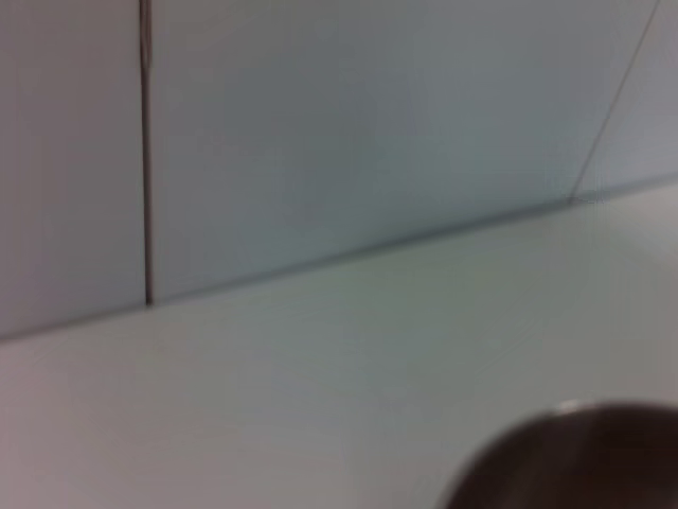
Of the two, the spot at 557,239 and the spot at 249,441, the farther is the spot at 557,239.
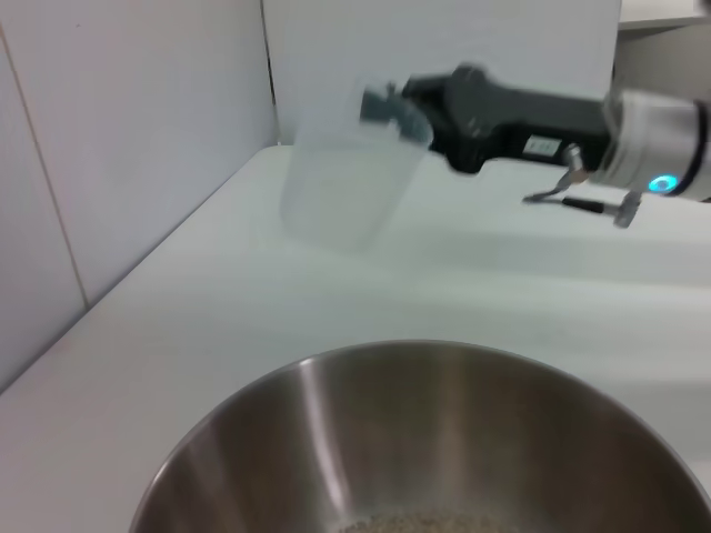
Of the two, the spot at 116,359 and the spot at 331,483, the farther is the spot at 116,359.
